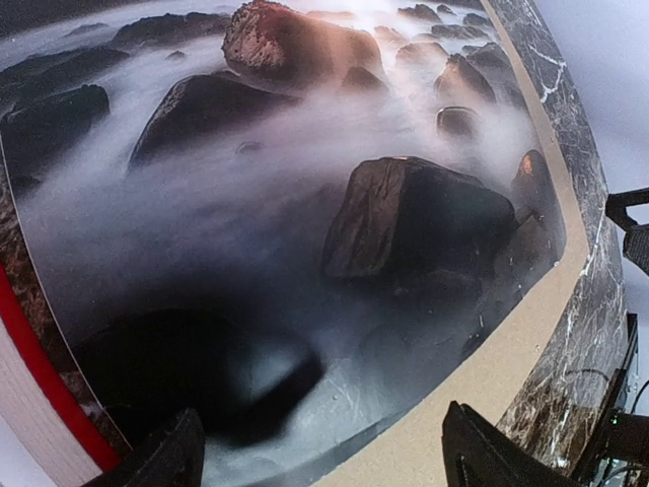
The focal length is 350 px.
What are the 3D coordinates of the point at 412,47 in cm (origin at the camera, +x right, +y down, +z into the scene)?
(5.0, -10.3, 15.7)

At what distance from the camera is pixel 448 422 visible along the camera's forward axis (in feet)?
0.292

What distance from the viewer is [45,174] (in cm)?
7.8

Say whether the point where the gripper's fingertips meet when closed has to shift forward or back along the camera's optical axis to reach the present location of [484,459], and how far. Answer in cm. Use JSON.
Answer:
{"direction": "back", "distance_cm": 2.7}

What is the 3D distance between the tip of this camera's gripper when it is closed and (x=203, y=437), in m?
0.038

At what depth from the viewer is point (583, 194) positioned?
270mm

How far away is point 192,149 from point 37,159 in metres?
0.050

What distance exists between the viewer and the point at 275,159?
4.57 inches

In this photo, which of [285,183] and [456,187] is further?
[456,187]

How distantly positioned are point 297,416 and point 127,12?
0.511 ft

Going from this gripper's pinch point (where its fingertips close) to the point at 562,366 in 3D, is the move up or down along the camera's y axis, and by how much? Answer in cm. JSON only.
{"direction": "down", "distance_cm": 4.6}

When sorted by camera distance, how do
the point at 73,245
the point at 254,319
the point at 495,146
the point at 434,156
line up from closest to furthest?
the point at 73,245, the point at 254,319, the point at 434,156, the point at 495,146

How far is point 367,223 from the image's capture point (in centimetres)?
13.3

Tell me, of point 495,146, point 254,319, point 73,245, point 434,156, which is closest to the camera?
point 73,245

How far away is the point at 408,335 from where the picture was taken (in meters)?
0.138

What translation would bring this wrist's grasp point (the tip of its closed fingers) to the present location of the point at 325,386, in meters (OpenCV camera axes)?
(0.001, -0.004, 0.026)

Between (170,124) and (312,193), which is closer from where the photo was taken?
(170,124)

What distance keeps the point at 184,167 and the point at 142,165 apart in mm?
13

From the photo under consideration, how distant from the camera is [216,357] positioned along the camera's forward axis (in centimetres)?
10.1

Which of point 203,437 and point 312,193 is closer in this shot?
point 203,437

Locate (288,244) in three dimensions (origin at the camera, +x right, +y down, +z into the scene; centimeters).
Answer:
(-0.9, 0.0, 11.6)

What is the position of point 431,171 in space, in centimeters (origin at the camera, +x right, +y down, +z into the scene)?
(5.3, -3.4, 15.3)

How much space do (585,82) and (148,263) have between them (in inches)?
19.79

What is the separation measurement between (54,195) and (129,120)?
3.2cm

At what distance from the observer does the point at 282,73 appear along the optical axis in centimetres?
12.0

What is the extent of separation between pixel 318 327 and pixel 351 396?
0.031 metres

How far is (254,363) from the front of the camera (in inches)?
4.19
